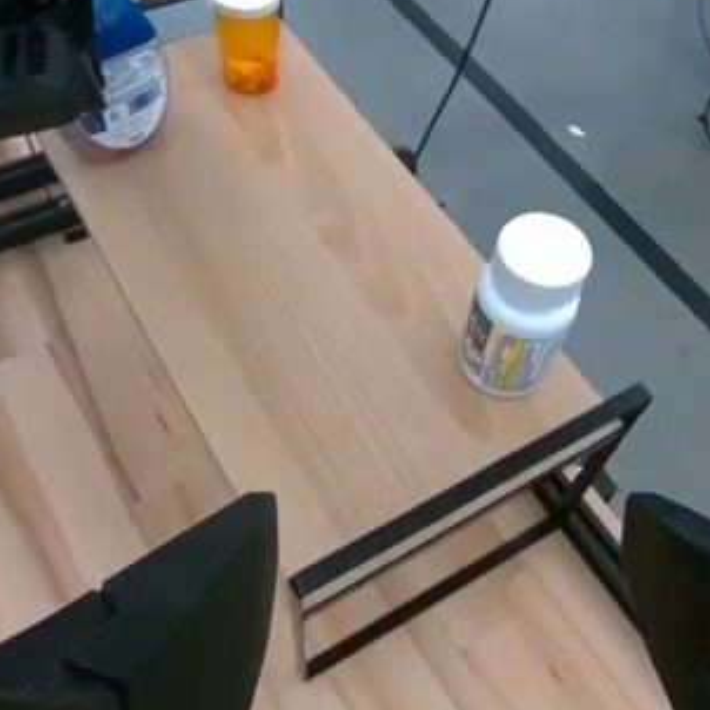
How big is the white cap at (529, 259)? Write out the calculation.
Real span ≈ 4.5 cm
Edge pixels: (492, 259), (591, 259)
Span in pixels = 591 − 492 = 99 px
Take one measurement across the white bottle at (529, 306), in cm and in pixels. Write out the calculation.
Real span ≈ 4.7 cm
Edge pixels: (479, 290), (572, 321)
Span in pixels = √((572 − 479)² + (321 − 290)²) = 98 px
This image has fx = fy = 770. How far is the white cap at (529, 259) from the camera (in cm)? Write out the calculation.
Distance from the camera = focal length × real span ÷ span in pixels = 770 × 4.5 ÷ 99 = 35.0 cm
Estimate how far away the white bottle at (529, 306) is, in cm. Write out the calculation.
Distance from the camera = focal length × real span ÷ span in pixels = 770 × 4.7 ÷ 98 = 36.9 cm
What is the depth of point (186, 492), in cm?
52.7
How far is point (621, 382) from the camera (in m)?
1.638
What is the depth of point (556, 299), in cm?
34.6
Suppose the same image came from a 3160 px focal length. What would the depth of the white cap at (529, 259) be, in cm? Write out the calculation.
Distance from the camera = focal length × real span ÷ span in pixels = 3160 × 4.5 ÷ 99 = 143.6 cm
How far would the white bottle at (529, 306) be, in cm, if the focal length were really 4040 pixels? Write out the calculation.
Distance from the camera = focal length × real span ÷ span in pixels = 4040 × 4.7 ÷ 98 = 193.8 cm
